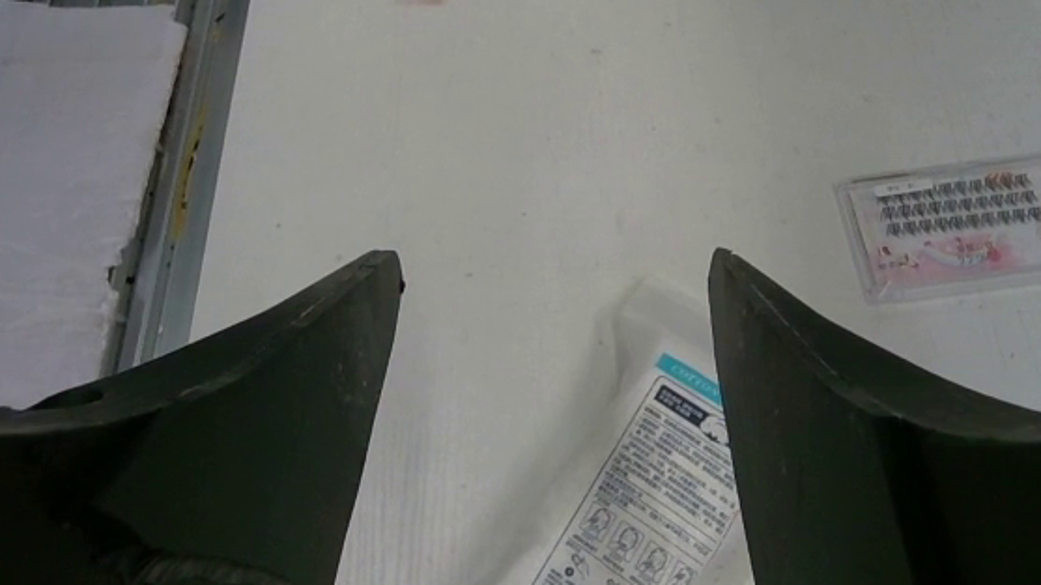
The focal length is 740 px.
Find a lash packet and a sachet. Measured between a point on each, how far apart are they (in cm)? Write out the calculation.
Lash packet: pixel (972, 223), depth ~ 36.6 cm
Sachet: pixel (640, 516), depth ~ 27.2 cm
Gap across the image ~ 20.4 cm
Depth gap = 36.6 - 27.2 = 9.4 cm
Straight-line distance = sqrt(gap across the image**2 + depth gap**2) = sqrt(20.4**2 + 9.4**2) = 22.5 cm
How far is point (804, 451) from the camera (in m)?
0.09
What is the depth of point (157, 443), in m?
0.07
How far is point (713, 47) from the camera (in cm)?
41.2
